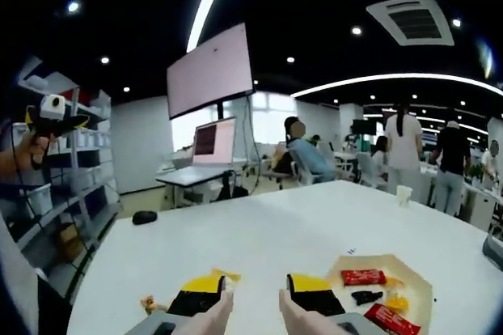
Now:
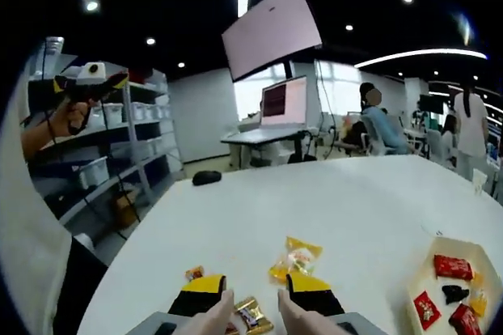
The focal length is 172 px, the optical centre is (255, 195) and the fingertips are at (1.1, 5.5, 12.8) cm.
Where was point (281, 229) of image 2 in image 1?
[208, 262]
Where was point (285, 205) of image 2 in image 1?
[211, 241]
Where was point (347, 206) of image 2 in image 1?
[265, 239]
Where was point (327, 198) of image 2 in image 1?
[248, 233]
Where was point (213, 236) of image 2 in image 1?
[156, 271]
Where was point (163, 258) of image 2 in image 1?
[119, 291]
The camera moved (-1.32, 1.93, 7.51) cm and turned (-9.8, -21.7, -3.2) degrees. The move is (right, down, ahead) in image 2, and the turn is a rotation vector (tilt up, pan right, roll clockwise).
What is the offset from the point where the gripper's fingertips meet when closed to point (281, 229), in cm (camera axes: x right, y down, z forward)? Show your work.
In image 1: (208, 262)
Lens distortion: small
Without the rotation = (208, 262) rotated by (9.8, 21.7, 3.2) degrees = (273, 227)
Shift in x = 273 − 281 = -8 px, too small to triangulate
Depth by eye ≈ 27.1 cm
Right of the camera ≈ 4.0 cm
Down from the camera ≈ 5.5 cm
Offset = (right, down, depth) − fingertips = (4.0, 5.5, 27.1) − (1.1, 5.5, 12.8) = (2.9, 0.0, 14.3) cm
If I closed now, would that point be between the fingertips? no
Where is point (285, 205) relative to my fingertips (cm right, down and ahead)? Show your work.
In image 1: (211, 241)
Lens distortion: small
Without the rotation = (211, 241) rotated by (9.8, 21.7, 3.2) degrees = (276, 209)
Shift in x = 276 − 285 = -9 px, too small to triangulate
Depth by eye ≈ 33.9 cm
Right of the camera = (x − centre x) × depth ÷ focal length = (285 − 255) × 33.9 ÷ 172 = 5.9 cm
Down from the camera = (y − centre y) × depth ÷ focal length = (205 − 195) × 33.9 ÷ 172 = 2.0 cm
Offset = (right, down, depth) − fingertips = (5.9, 2.0, 33.9) − (1.1, 5.5, 12.8) = (4.8, -3.5, 21.1) cm
If I closed now, would that point be between the fingertips? no
